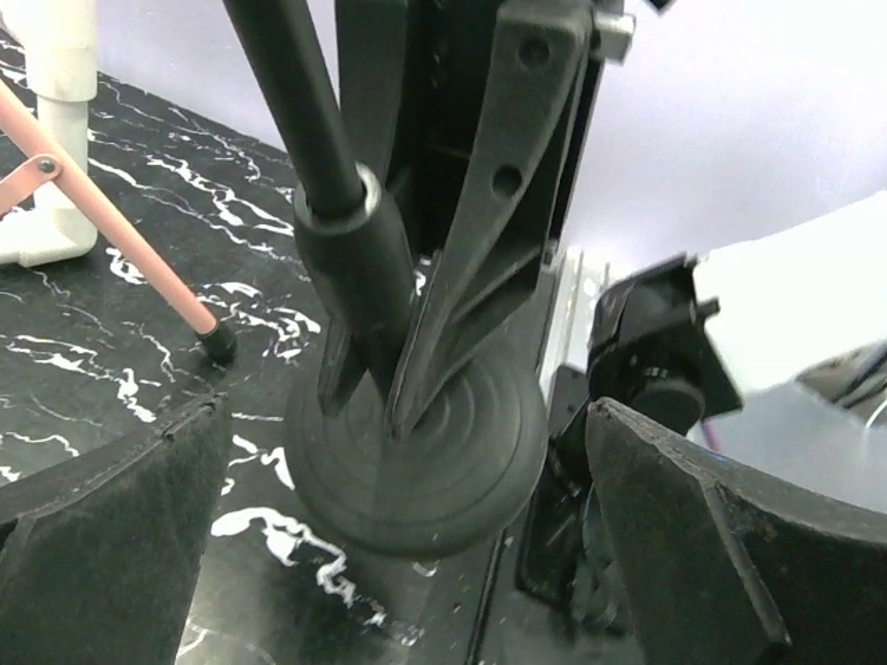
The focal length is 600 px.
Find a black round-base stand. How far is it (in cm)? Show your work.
Pixel: (413, 498)
Opposite edges: (294, 479), (544, 438)
Apparent size = sqrt((544 - 294)^2 + (479 - 438)^2) = 253 px
Physical size ≈ 10.0 cm
Depth = focal length * physical size / apparent size = 600 * 10.0 / 253 = 23.7 cm
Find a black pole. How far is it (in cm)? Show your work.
Pixel: (304, 90)
Opposite edges: (272, 114), (332, 88)
Apparent size = sqrt((332 - 272)^2 + (114 - 88)^2) = 65 px
Physical size ≈ 1.1 cm
Depth = focal length * physical size / apparent size = 600 * 1.1 / 65 = 10.2 cm
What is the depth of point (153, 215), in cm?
46.4
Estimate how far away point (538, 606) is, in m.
0.32
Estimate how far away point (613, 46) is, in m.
0.16
